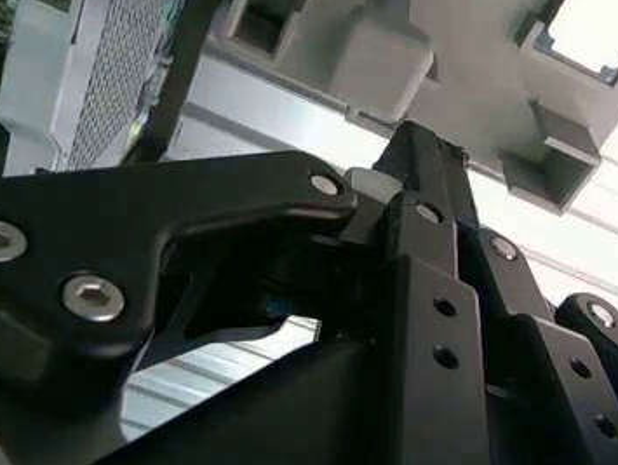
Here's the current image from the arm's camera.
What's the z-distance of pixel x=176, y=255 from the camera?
9.2 centimetres
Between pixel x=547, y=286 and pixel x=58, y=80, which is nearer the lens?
Pixel x=58, y=80
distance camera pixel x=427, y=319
8.7 centimetres
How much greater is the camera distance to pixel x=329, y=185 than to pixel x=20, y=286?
4.2 centimetres
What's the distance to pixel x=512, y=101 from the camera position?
35.8 centimetres
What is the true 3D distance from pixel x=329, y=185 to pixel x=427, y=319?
3.4 centimetres
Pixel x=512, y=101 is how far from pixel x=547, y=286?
13.5 centimetres
